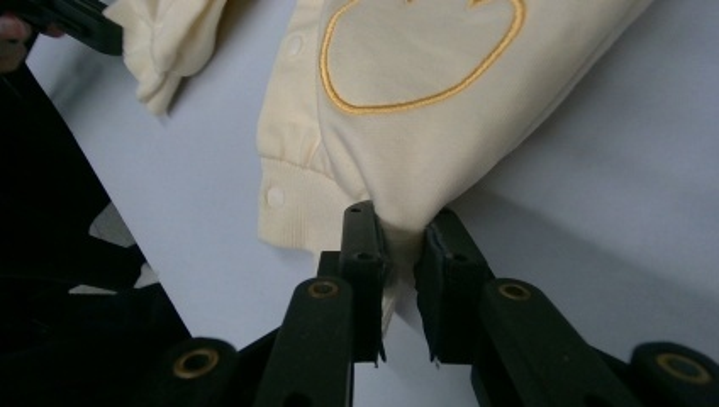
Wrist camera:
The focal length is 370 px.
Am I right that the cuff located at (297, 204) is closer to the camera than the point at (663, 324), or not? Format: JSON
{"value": false}

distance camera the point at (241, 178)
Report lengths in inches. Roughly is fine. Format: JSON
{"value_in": 7}

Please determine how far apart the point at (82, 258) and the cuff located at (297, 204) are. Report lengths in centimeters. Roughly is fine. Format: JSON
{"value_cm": 45}

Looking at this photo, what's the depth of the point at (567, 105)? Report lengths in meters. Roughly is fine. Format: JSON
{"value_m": 0.11}

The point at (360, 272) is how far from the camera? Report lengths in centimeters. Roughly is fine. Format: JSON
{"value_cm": 7}

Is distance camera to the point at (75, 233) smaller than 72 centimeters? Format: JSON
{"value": true}

